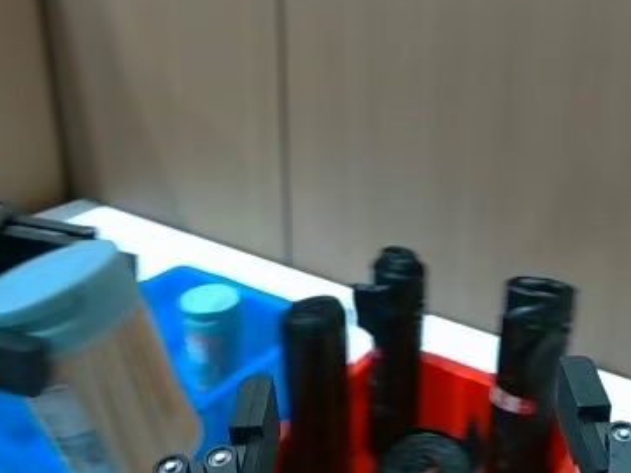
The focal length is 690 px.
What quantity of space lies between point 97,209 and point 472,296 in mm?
559

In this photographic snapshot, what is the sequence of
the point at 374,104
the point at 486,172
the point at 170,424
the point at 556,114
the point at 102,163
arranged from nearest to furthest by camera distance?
1. the point at 170,424
2. the point at 556,114
3. the point at 486,172
4. the point at 374,104
5. the point at 102,163

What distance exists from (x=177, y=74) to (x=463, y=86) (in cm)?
36.9

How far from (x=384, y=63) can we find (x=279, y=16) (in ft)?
0.435

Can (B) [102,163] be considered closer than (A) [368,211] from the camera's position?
No

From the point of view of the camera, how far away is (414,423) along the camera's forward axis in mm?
513

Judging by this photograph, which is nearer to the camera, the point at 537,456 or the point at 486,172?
the point at 537,456

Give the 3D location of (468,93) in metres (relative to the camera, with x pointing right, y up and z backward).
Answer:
(0.138, 0.129, -0.604)

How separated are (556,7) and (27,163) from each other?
730 mm

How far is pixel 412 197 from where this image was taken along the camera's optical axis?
0.680m

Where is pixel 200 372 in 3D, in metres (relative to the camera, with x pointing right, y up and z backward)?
(-0.092, -0.110, -0.593)

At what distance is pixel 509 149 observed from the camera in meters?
0.599

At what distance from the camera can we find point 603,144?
0.544 metres

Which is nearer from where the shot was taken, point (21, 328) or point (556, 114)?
point (21, 328)

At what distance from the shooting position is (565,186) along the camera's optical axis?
0.578m

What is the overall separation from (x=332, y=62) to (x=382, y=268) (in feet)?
0.946

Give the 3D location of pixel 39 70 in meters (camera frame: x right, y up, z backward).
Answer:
(-0.362, 0.220, -0.942)

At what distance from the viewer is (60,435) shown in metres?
0.244

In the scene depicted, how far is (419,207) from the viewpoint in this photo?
680 mm

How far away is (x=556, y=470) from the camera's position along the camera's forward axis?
0.455m

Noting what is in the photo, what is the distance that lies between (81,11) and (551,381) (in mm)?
736

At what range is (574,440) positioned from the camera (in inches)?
5.72

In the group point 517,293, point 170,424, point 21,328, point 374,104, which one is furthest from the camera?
point 374,104
